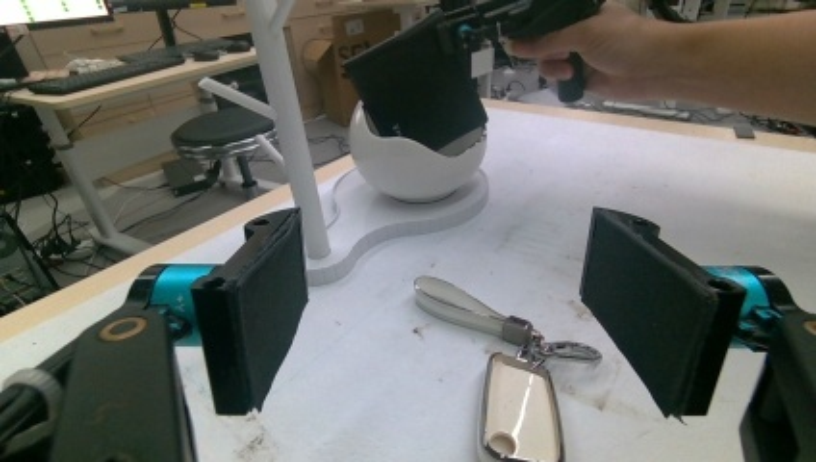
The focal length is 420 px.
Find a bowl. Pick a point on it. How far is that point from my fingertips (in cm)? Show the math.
Where the fingertips would meet: pixel (443, 258), depth ≈ 11.4 cm
Bowl: pixel (414, 164), depth ≈ 36.4 cm
Ahead = object depth - fingertip depth = 36.4 - 11.4 = 25.0 cm
Right of the fingertips ≈ -0.4 cm
Down from the fingertips ≈ -6.5 cm
Distance = sqrt(ahead^2 + right^2 + down^2) = sqrt(25.0^2 + (-0.4)^2 + (-6.5)^2) = 25.8 cm
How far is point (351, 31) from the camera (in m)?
2.466
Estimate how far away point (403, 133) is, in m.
0.363
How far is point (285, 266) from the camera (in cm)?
9.1
